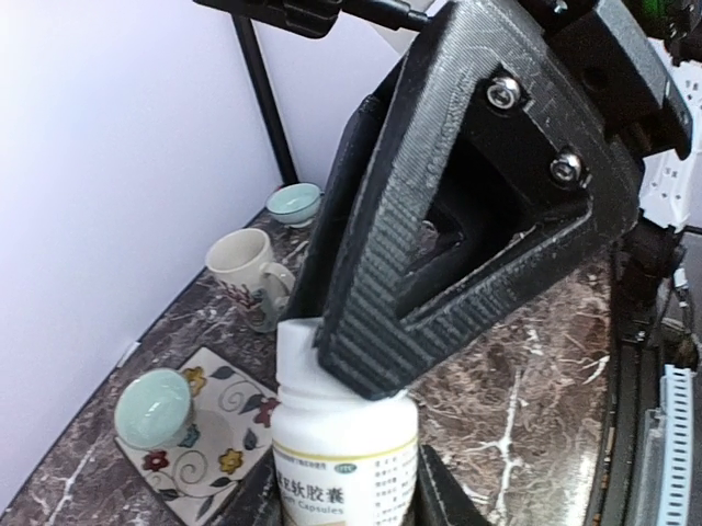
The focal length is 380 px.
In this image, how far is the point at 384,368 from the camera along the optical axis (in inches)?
2.56

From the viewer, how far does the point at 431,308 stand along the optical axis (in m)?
0.07

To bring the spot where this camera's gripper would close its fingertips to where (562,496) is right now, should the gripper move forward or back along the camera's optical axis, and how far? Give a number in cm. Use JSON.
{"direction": "forward", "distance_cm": 19.9}

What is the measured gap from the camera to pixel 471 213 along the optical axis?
0.12 m

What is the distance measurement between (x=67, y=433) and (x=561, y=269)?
2.279 feet

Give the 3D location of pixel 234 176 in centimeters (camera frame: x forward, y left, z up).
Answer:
(78.8, 23.5, 19.2)

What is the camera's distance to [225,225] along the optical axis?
31.09 inches

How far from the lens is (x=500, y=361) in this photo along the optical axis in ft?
1.43

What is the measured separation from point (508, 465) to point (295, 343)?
15.01 inches

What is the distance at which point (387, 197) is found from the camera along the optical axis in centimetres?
6.3

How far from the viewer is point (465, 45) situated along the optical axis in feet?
0.20

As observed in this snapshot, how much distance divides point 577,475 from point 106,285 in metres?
0.73

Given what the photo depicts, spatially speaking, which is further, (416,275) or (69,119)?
(69,119)

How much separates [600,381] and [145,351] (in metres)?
0.69

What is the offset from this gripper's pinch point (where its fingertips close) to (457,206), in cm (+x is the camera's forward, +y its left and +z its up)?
(2.2, -3.4, 7.2)

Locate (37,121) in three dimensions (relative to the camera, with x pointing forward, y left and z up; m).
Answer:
(0.401, 0.449, 0.212)

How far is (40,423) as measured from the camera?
45.0 cm

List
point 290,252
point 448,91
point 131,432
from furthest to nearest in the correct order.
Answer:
point 290,252, point 131,432, point 448,91

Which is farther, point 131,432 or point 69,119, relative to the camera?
point 69,119

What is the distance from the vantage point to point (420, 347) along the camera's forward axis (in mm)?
66

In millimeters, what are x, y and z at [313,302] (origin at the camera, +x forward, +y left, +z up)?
(94, 7, -10)

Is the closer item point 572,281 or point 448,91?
point 448,91

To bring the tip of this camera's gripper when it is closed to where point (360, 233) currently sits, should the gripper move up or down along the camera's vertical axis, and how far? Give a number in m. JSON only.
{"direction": "up", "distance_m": 0.059}

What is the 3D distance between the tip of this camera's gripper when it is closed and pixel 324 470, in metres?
0.03

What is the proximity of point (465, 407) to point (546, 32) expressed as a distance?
0.42 meters

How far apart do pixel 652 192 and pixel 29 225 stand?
833mm

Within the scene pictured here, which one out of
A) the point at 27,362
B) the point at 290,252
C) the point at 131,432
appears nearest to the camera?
the point at 131,432
